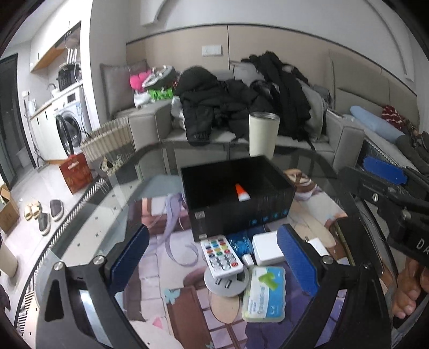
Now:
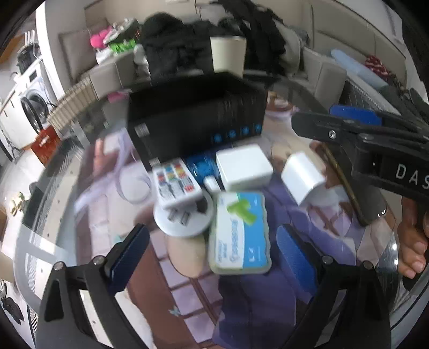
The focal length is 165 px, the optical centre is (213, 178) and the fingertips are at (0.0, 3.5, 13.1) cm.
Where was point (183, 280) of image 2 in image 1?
[220, 325]
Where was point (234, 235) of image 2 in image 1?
[261, 297]
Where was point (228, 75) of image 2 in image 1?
[264, 160]
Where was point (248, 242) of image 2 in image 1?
[271, 302]
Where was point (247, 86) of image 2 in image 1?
[280, 175]
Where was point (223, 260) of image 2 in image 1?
[252, 313]
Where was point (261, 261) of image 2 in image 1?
[278, 314]
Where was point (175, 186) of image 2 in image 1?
[223, 261]
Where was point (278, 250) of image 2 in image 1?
[290, 306]
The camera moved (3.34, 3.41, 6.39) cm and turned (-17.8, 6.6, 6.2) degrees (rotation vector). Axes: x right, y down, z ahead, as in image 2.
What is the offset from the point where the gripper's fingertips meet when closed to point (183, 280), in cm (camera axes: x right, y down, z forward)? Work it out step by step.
In image 1: (220, 325)
Lens distortion: too large to triangulate
Depth ≈ 12.9 cm
Right of the camera ≈ -2.7 cm
Down from the camera ≈ 9.3 cm
Offset = (right, down, depth) - fingertips = (-2.7, 9.3, 12.9) - (0.0, 3.5, 13.1) = (-2.7, 5.8, -0.2) cm
Is that point where the fingertips would close? no
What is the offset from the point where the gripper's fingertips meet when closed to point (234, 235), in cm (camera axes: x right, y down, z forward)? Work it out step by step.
In image 1: (261, 297)
Lens distortion: too large to triangulate
Depth ≈ 13.7 cm
Right of the camera ≈ 1.8 cm
Down from the camera ≈ 5.0 cm
Offset = (right, down, depth) - fingertips = (1.8, 5.0, 13.7) - (0.0, 3.5, 13.1) = (1.8, 1.5, 0.6) cm
Is that point where the fingertips would close? maybe
